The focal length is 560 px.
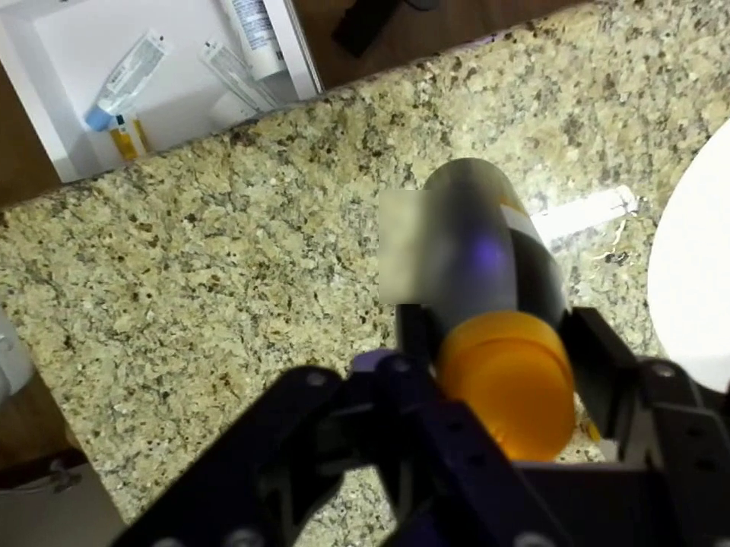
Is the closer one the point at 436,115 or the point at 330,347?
the point at 436,115

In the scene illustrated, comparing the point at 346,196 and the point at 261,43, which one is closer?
the point at 346,196

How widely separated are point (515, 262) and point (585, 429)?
16.25 inches

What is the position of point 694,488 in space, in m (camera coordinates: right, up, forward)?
(0.048, -0.031, 0.078)

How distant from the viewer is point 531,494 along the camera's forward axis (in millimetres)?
77

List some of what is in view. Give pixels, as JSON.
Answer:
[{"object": "bottle", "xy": [471, 235]}]

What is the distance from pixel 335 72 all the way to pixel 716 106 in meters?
0.971

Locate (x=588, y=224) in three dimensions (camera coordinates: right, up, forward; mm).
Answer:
(191, 42, 466)

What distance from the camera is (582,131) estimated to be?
445mm

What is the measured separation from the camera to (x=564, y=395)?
0.433 feet

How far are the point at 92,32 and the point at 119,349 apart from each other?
29.5 cm

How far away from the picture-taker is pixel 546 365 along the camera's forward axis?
0.131m

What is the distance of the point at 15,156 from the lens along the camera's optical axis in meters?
1.284

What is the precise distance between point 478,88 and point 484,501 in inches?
16.15

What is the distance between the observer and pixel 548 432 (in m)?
0.133

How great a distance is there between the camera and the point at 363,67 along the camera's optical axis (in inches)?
50.47

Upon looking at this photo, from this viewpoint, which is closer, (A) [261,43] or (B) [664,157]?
(B) [664,157]

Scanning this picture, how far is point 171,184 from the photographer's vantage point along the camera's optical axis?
1.504 feet
